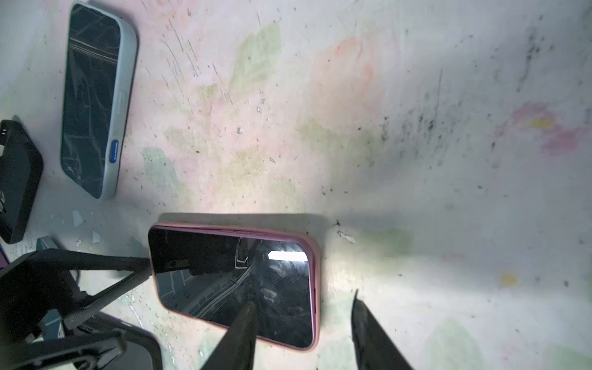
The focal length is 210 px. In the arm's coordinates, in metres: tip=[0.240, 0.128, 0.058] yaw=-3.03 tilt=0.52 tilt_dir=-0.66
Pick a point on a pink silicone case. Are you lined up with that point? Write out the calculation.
Pink silicone case: at (264, 234)
Going straight down, the gripper lands at: (324, 269)
Offset right in the picture ≈ -0.038 m
Offset up in the picture ≈ 0.020 m
Picture right, in the arm's axes = (cos(yaw), sin(yaw)) = (cos(-3.03), sin(-3.03)) = (-0.994, -0.111)
Picture up, in the arm's axes = (-sin(yaw), cos(yaw)) = (0.111, -0.994)
Move = offset right · picture right + offset up · picture up = -0.038 · (-0.994, -0.111) + 0.020 · (0.111, -0.994) = (0.040, -0.016) m
Goal = tip + move = (0.240, 0.128) + (0.040, -0.016) = (0.280, 0.112) m
Length of the move = √(0.040² + (-0.016)²) = 0.043 m
Lined up (within 0.02 m)? 0.043 ≥ 0.02, so no
